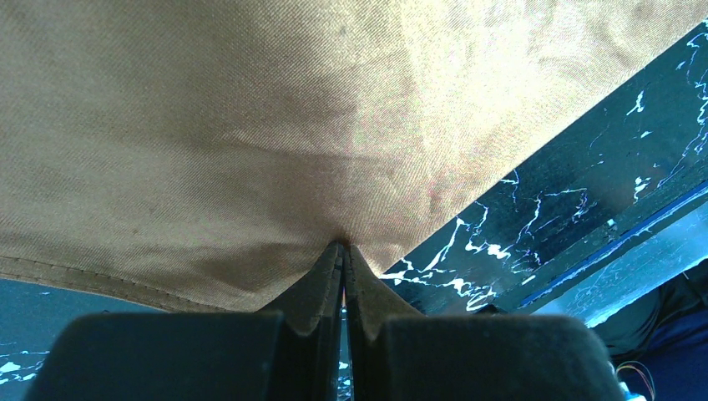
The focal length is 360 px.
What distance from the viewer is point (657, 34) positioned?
126mm

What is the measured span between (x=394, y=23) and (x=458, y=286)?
19.1cm

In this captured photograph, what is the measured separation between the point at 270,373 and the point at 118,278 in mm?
104

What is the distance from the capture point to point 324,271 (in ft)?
0.348

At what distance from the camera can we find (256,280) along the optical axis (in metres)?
0.141

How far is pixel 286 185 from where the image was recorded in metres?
0.113

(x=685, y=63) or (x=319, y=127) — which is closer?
(x=319, y=127)

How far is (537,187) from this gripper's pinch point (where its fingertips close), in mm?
108

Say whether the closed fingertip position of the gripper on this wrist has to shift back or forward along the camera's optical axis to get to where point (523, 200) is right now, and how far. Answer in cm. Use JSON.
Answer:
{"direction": "forward", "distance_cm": 3.8}

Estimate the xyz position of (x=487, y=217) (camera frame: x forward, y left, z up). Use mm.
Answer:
(185, -72, -7)

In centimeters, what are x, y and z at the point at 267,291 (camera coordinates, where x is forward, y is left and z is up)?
(14.8, 3.3, -3.6)

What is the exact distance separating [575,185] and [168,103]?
205 mm

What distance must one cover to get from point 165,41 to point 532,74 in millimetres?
110

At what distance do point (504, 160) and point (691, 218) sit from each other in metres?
0.365

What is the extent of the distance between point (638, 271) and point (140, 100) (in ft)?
1.966

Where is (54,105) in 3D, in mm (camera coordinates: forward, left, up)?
(75, 62, 21)

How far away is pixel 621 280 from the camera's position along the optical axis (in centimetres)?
47.5

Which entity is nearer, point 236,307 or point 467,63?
point 467,63

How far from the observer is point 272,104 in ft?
0.302

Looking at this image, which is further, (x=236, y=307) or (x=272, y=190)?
(x=236, y=307)

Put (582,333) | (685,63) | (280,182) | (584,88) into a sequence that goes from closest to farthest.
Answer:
(582,333) < (280,182) < (584,88) < (685,63)

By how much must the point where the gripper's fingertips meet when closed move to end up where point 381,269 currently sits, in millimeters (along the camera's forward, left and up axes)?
(19, -18, -13)

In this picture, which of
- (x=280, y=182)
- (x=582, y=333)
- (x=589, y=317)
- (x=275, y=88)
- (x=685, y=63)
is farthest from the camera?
(x=589, y=317)

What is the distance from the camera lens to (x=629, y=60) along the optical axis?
0.428 feet

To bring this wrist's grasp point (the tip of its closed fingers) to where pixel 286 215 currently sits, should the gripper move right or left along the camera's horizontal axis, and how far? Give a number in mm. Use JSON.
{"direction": "left", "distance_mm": 18}

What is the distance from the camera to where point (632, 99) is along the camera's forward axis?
6.23 inches

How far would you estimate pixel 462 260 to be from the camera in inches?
8.35
